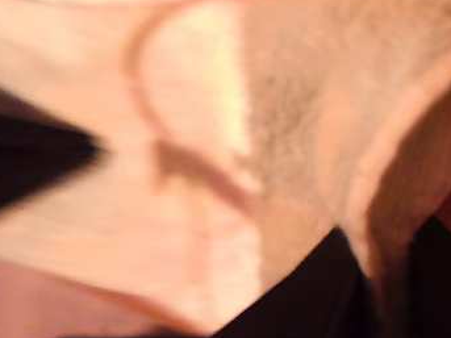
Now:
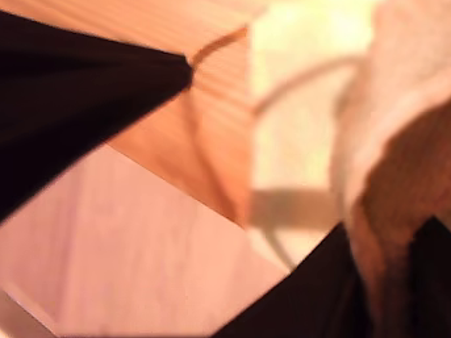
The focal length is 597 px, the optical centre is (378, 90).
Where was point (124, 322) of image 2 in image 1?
out of view
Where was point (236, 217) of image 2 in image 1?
out of view
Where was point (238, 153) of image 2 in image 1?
out of view
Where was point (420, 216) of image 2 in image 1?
on the gripper
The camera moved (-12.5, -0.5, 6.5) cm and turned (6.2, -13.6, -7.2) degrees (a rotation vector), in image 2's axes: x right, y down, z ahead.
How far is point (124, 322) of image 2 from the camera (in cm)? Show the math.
Same point in image 1: out of view, so can't triangulate
Depth by eye ≈ 29.9 cm
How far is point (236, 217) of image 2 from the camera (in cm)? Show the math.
Same point in image 1: out of view, so can't triangulate
Depth by eye ≈ 25.8 cm
